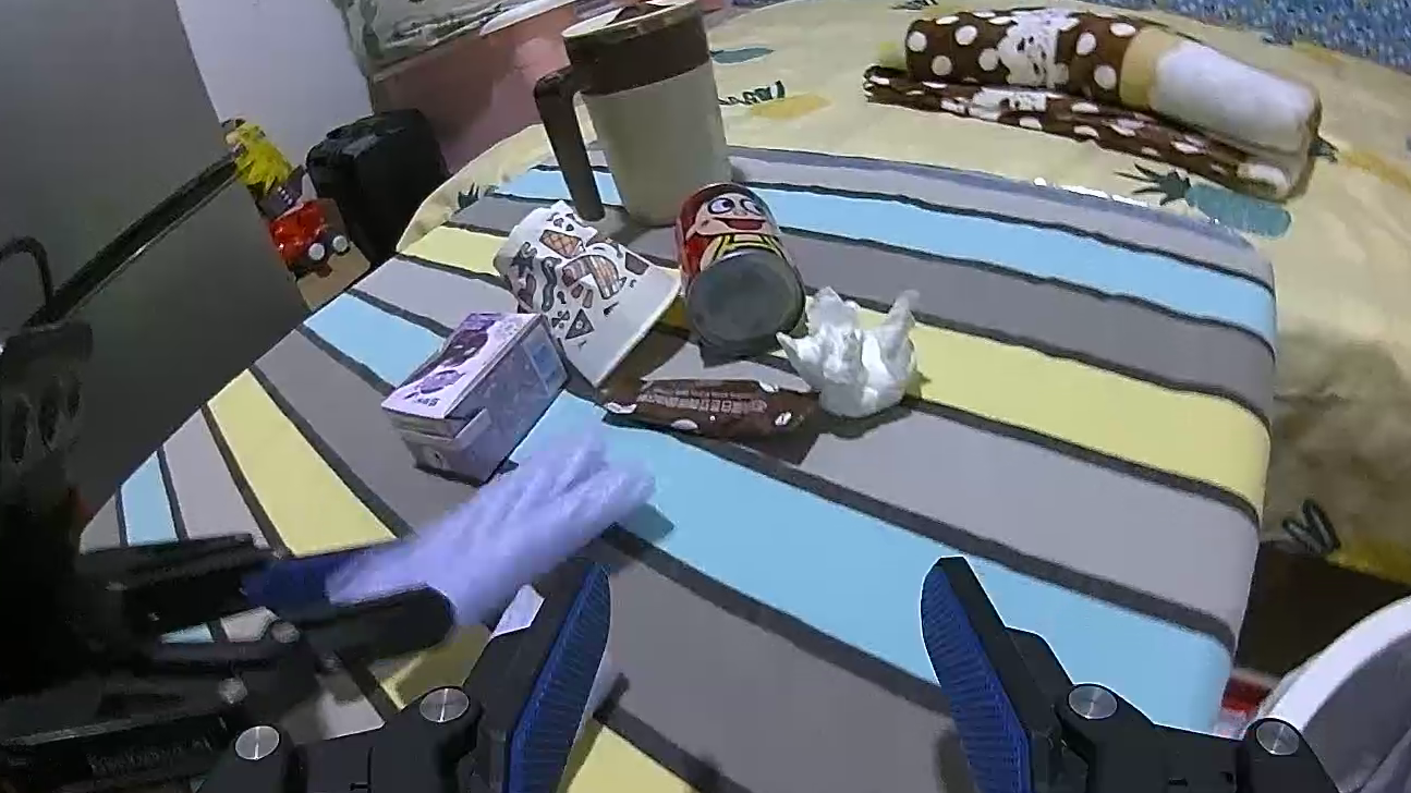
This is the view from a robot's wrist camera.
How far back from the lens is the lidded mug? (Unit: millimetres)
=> 362 mm.
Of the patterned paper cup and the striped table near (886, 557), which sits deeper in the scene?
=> the patterned paper cup
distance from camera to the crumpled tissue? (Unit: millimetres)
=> 230 mm or so.
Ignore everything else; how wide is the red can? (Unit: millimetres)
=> I'd put it at 46 mm.
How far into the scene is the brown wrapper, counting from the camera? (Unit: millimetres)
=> Its depth is about 261 mm.
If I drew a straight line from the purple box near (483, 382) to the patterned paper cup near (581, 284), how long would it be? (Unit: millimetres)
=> Estimated: 62 mm.
